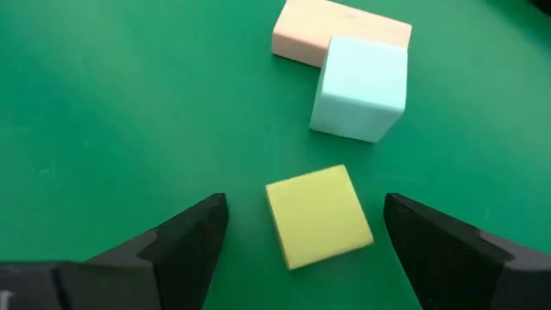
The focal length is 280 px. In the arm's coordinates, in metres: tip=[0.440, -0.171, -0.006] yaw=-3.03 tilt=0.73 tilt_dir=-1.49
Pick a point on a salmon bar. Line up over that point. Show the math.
Salmon bar: at (323, 31)
Going straight down, the gripper lands at: (302, 203)
Error right in the image ≈ 0.009 m
Error up in the image ≈ 0.069 m
Image right, in the arm's axes = (cos(yaw), sin(yaw)) = (cos(-3.03), sin(-3.03)) = (-0.994, -0.111)
Image up, in the arm's axes = (-sin(yaw), cos(yaw)) = (0.111, -0.994)
Move = error right · image right + error up · image up = 0.009 · (-0.994, -0.111) + 0.069 · (0.111, -0.994) = (-0.001, -0.070) m
New position = tip + move = (0.440, -0.171) + (-0.001, -0.070) = (0.439, -0.241) m
Length of the move = √((-0.001)² + (-0.070)²) = 0.070 m
Already lined up (within 0.02 m)? 0.070 ≥ 0.02, so no
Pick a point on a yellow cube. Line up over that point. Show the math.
Yellow cube: at (318, 216)
Going straight down, the gripper lands at: (302, 203)
Error right in the image ≈ 0.002 m
Error up in the image ≈ -0.008 m
Image right, in the arm's axes = (cos(yaw), sin(yaw)) = (cos(-3.03), sin(-3.03)) = (-0.994, -0.111)
Image up, in the arm's axes = (-sin(yaw), cos(yaw)) = (0.111, -0.994)
Move = error right · image right + error up · image up = 0.002 · (-0.994, -0.111) + (-0.008) · (0.111, -0.994) = (-0.003, 0.008) m
New position = tip + move = (0.440, -0.171) + (-0.003, 0.008) = (0.437, -0.163) m
Length of the move = √((-0.003)² + 0.008²) = 0.009 m
Already lined up (within 0.02 m)? 0.009 < 0.02, so yes
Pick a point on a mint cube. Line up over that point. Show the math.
Mint cube: at (360, 86)
Going straight down, the gripper lands at: (302, 203)
Error right in the image ≈ 0.017 m
Error up in the image ≈ 0.033 m
Image right, in the arm's axes = (cos(yaw), sin(yaw)) = (cos(-3.03), sin(-3.03)) = (-0.994, -0.111)
Image up, in the arm's axes = (-sin(yaw), cos(yaw)) = (0.111, -0.994)
Move = error right · image right + error up · image up = 0.017 · (-0.994, -0.111) + 0.033 · (0.111, -0.994) = (-0.013, -0.035) m
New position = tip + move = (0.440, -0.171) + (-0.013, -0.035) = (0.427, -0.206) m
Length of the move = √((-0.013)² + (-0.035)²) = 0.037 m
Already lined up (within 0.02 m)? 0.037 ≥ 0.02, so no
